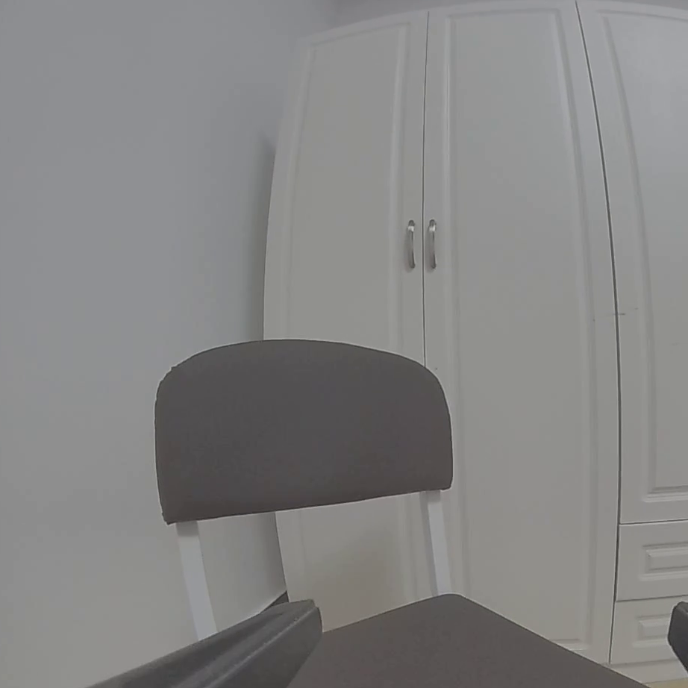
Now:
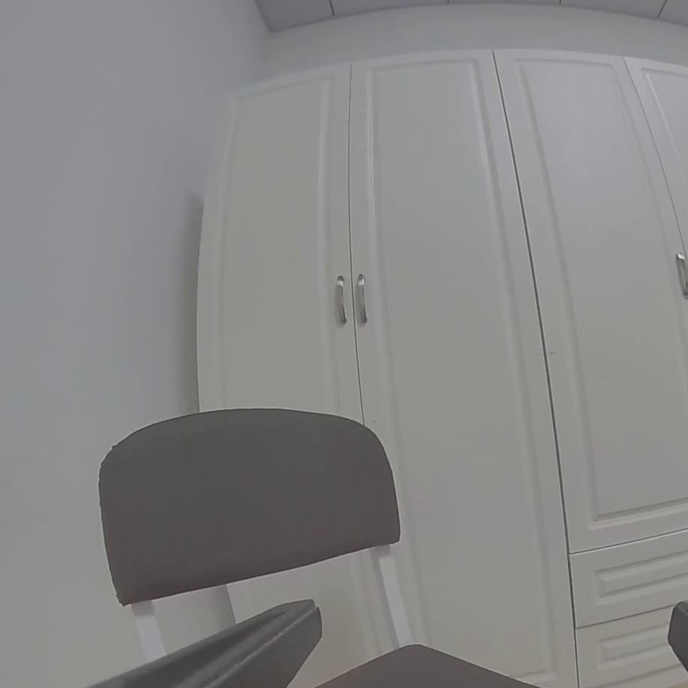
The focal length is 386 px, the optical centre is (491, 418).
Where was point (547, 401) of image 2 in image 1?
[614, 364]
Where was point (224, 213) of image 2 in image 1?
[297, 156]
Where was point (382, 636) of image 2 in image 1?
[422, 581]
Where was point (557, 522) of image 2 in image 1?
[611, 490]
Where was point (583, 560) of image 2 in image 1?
[632, 532]
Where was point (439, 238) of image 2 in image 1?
[514, 187]
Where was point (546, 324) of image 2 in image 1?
[620, 283]
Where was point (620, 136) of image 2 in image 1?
out of view
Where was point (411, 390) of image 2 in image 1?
[476, 340]
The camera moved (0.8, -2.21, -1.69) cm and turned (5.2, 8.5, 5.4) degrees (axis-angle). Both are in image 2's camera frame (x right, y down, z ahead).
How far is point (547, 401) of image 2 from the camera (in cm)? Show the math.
Match in image 1: (614, 364)
Lens distortion: small
With the camera's turn undone = (614, 364) rotated by (-5.2, -8.5, -5.4) degrees = (549, 392)
Parallax in y = 392 − 401 = -9 px, too small to triangulate
Depth ≈ 81.9 cm
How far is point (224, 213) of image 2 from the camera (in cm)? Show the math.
Match in image 1: (297, 156)
Lens distortion: too large to triangulate
Depth ≈ 77.3 cm
